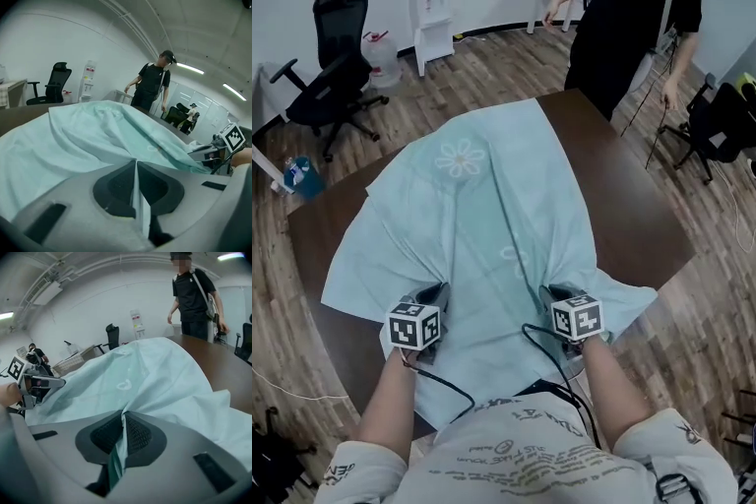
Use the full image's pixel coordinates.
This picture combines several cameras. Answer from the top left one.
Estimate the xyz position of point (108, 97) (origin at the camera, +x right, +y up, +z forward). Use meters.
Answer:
(-0.658, 1.029, 2.573)

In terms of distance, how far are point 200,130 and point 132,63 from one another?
4.617 m

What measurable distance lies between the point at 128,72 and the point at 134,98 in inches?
81.07

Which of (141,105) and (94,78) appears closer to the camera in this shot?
(141,105)

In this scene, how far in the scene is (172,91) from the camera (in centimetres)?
350.2

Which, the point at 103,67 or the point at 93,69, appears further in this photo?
the point at 103,67

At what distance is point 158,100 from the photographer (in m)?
4.085

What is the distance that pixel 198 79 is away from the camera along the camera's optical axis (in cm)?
244.7

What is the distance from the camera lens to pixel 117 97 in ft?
9.213

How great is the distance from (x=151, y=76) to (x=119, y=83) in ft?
6.213

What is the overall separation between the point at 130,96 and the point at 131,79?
1.224 metres

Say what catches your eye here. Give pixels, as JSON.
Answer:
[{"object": "pale green tablecloth", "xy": [101, 132]}]

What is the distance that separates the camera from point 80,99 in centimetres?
162.7

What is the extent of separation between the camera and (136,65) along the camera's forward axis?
2.469 metres

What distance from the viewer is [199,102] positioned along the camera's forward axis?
2693 mm

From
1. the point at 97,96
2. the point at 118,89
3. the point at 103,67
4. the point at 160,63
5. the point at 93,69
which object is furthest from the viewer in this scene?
the point at 118,89

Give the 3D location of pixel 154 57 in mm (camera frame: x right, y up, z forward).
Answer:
(1146, 2981, 2356)

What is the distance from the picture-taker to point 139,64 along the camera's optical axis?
253.4cm
